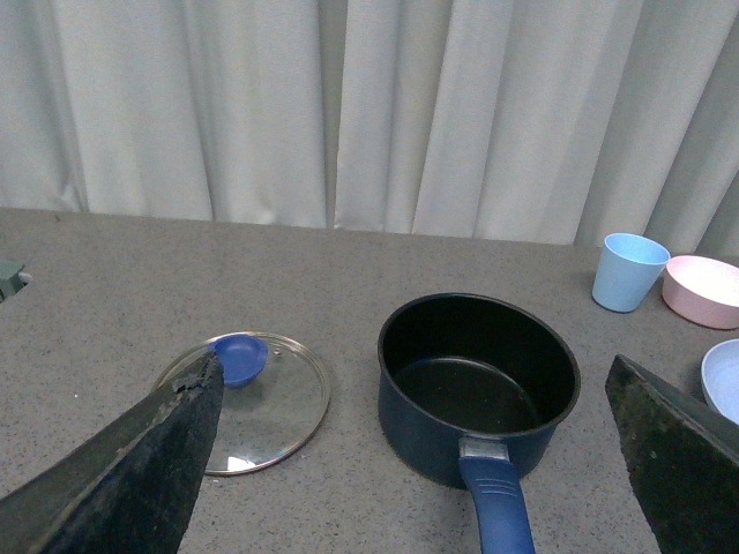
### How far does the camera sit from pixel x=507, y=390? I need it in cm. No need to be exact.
46

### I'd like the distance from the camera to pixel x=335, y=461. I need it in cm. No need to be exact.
39

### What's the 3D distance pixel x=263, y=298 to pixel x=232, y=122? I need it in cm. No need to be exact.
27

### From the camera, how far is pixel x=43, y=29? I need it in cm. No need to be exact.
60

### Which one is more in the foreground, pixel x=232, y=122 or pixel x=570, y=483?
pixel x=570, y=483

